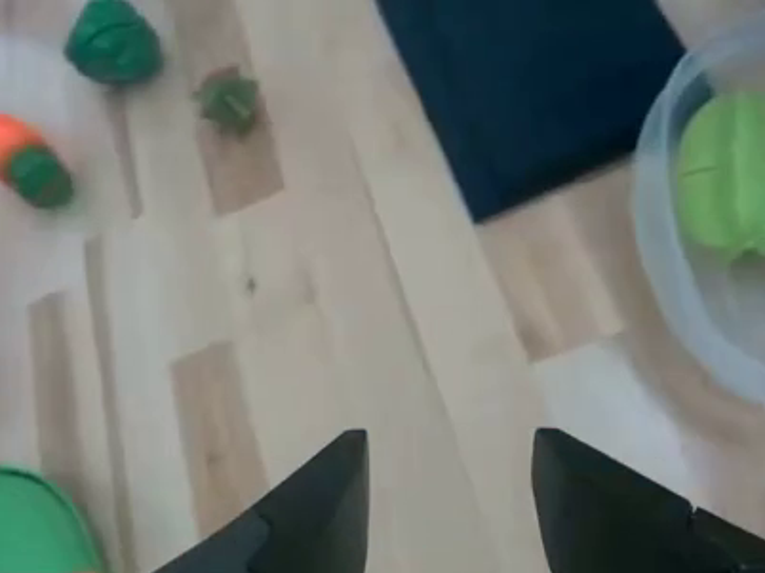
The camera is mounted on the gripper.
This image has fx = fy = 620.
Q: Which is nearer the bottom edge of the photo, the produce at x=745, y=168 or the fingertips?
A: The fingertips
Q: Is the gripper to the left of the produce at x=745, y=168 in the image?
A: Yes
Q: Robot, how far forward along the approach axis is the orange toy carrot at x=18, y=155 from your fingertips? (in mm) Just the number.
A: 287
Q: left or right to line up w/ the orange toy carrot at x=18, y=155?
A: left
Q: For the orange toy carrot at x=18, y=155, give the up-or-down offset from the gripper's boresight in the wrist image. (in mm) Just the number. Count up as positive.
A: 34
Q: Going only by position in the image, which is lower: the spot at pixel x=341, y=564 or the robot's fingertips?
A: The spot at pixel x=341, y=564
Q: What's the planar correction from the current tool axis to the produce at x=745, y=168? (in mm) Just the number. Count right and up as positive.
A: (124, 37)
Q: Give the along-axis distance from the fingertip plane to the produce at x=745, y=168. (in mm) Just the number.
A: 150
